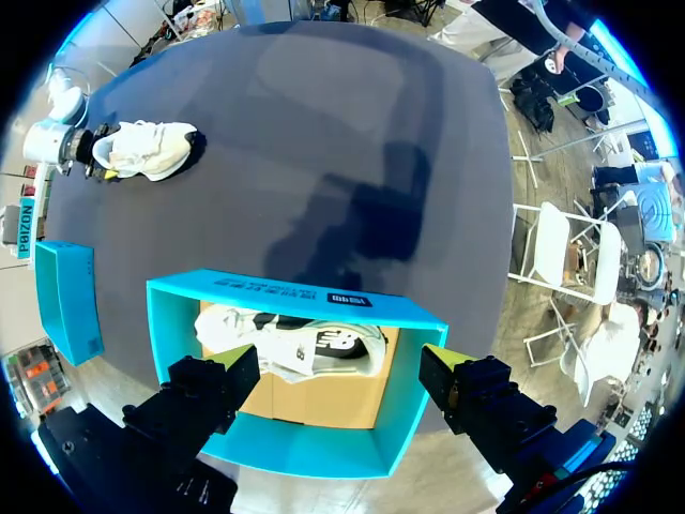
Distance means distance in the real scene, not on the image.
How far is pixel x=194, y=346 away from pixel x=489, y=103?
I get 82.2 centimeters.
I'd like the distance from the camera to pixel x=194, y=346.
Depth: 32.2 centimeters.
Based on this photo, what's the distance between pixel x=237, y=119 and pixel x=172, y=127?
It comes to 12.6 centimeters.
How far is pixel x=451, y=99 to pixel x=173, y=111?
Straight line: 61.3 centimeters.
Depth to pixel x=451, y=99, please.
35.1 centimeters, roughly.
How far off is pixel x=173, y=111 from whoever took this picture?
31.6 centimeters or so.
